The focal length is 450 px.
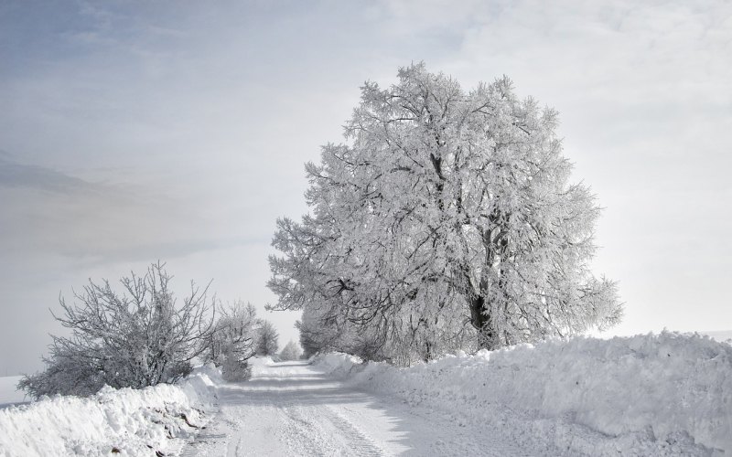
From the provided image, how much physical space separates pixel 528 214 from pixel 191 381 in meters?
11.2

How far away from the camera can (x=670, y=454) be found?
506 cm

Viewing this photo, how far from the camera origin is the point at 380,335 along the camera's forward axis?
15922 mm

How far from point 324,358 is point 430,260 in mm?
38417

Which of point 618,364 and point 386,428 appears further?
point 386,428

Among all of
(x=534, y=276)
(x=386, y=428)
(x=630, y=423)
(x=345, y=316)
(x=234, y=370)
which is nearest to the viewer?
(x=630, y=423)

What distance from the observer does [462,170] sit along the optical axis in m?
13.8

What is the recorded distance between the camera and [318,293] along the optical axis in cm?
1675

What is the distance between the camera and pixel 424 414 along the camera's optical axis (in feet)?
31.8

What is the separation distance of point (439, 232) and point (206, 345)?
297 inches

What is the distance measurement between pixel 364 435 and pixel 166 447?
3199mm

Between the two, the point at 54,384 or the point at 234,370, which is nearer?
the point at 54,384

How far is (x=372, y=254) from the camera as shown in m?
14.0

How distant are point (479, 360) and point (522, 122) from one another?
836 centimetres

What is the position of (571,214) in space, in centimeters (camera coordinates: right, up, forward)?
(661, 46, 1437)

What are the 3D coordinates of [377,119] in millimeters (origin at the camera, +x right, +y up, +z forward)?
(393, 3761, 15352)

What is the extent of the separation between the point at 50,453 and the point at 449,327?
12413 millimetres

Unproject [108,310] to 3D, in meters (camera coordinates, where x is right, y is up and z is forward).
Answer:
(-6.52, -2.07, 11.30)

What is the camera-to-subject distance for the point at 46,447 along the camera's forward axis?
4887 mm

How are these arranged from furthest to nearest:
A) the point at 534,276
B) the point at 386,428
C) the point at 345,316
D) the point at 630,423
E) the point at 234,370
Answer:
the point at 234,370
the point at 345,316
the point at 534,276
the point at 386,428
the point at 630,423

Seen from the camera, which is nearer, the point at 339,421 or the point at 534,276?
the point at 339,421

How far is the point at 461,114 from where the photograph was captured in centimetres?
1431

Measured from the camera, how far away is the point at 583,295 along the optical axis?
1467 centimetres
